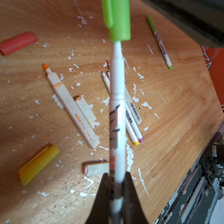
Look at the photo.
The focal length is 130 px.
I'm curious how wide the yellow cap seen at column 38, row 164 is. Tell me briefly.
0.6 in or so.
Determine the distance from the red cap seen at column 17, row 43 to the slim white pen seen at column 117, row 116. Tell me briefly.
Best guess: 6.0 in.
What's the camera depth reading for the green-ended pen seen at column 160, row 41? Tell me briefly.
13.2 in, roughly.
